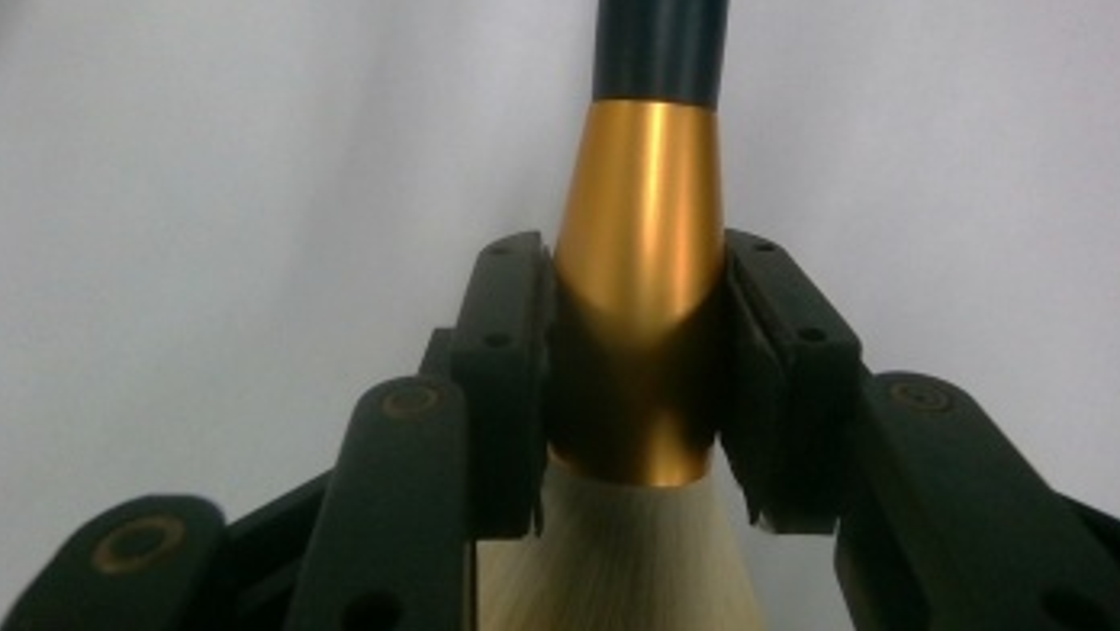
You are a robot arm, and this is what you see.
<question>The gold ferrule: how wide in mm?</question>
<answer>19</answer>
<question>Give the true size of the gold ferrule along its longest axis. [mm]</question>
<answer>42</answer>
